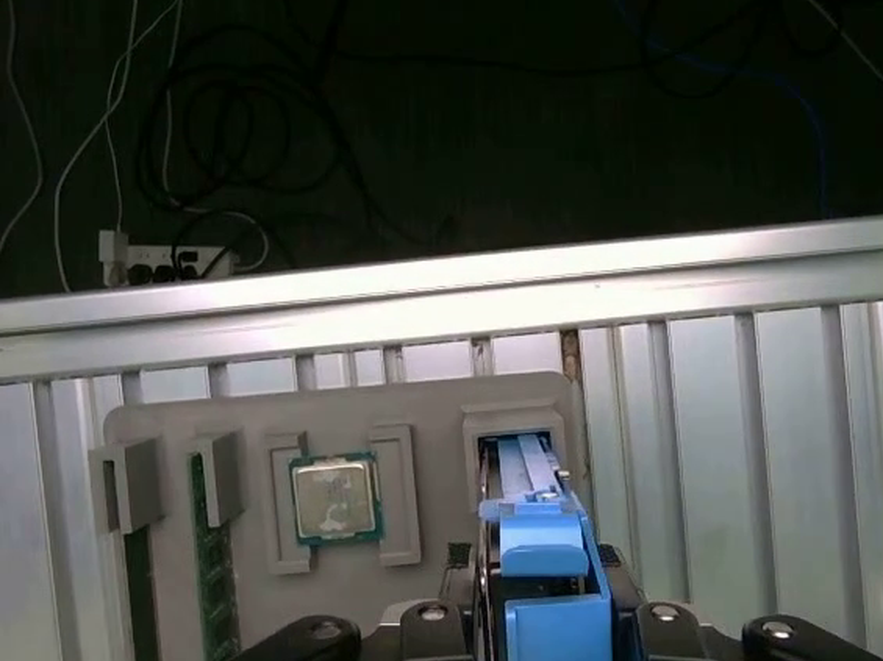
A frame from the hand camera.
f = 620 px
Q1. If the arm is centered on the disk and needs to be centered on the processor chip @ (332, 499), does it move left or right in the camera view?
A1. left

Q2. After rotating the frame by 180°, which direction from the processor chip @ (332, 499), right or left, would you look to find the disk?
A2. left

